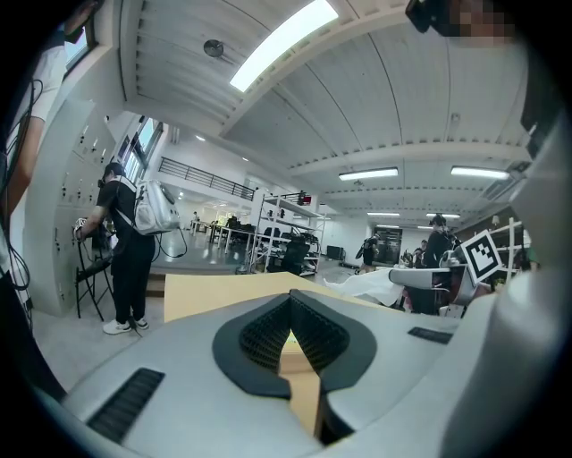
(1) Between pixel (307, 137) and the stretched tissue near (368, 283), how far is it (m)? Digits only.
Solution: 2.57
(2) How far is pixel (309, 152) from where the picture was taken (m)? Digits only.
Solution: 2.56
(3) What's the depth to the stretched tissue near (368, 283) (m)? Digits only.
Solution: 0.22
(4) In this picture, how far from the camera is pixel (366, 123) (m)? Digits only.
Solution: 1.52
